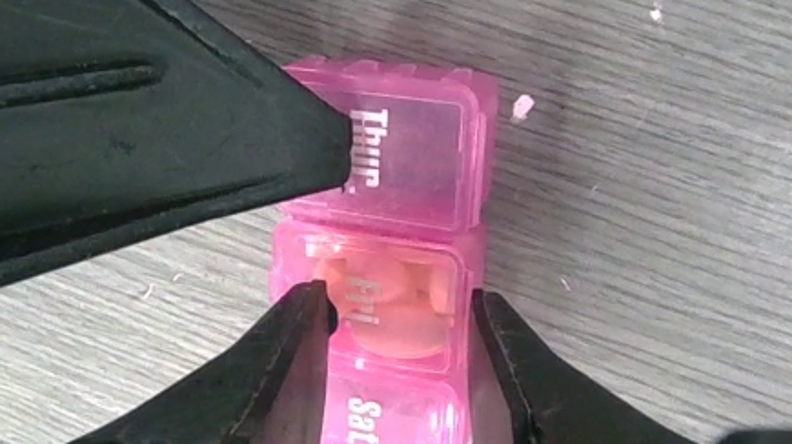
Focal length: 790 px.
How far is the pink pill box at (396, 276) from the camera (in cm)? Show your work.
Real span: about 3.9 cm
Endpoints: (273, 266), (480, 284)
Span in pixels = sqrt((480 - 273)^2 + (284 - 266)^2) = 208 px
Depth = focal length * real span / span in pixels = 790 * 3.9 / 208 = 14.8 cm
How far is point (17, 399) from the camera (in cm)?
21.2
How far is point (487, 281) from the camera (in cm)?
16.2
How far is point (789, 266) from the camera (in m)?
0.145
